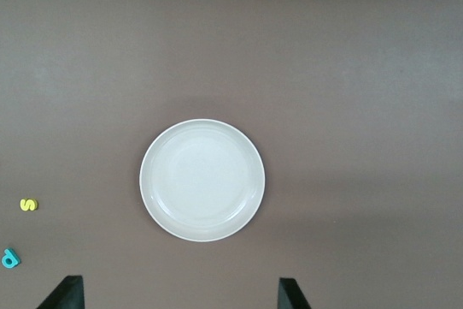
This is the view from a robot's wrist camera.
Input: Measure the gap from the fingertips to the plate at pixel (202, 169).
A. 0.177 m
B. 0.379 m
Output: B. 0.379 m
